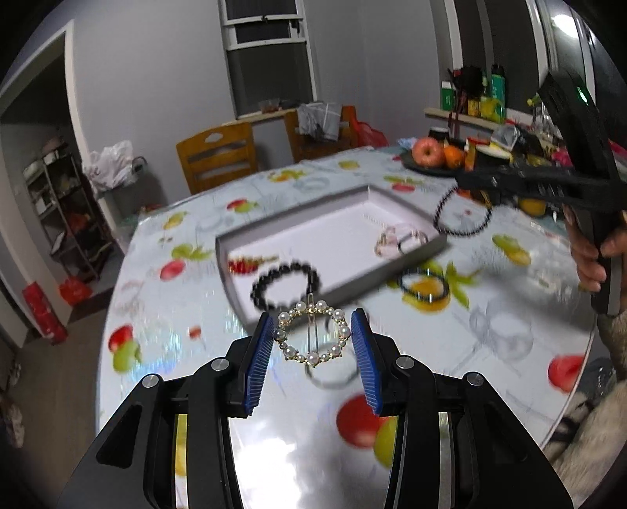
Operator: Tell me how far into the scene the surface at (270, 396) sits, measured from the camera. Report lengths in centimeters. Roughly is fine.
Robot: 19
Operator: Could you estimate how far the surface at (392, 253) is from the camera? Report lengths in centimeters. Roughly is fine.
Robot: 32
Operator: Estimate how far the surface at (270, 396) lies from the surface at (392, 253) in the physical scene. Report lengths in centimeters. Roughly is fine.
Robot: 24
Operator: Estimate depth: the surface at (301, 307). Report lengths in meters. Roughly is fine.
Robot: 0.14
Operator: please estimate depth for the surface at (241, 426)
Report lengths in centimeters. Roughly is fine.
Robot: 17
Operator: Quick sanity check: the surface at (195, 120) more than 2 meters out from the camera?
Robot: no
